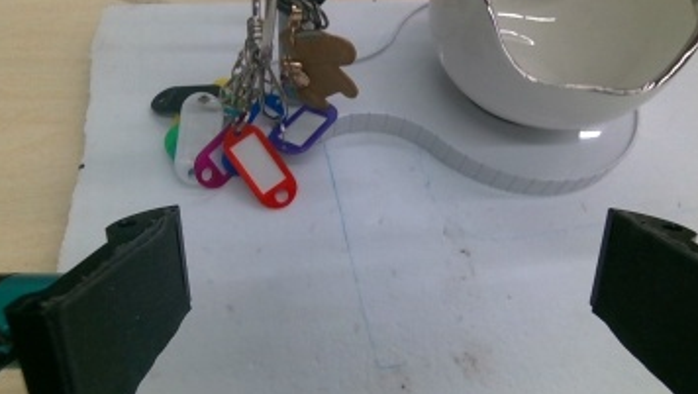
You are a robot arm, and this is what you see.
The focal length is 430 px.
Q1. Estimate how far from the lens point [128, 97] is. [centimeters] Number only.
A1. 25.0

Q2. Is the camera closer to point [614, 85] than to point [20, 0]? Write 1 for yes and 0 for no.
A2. 1

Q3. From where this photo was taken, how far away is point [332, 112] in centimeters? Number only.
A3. 23.8

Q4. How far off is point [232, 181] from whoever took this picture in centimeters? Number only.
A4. 22.9

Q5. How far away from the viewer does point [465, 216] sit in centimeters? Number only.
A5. 23.5

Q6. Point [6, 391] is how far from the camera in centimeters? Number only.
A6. 18.1

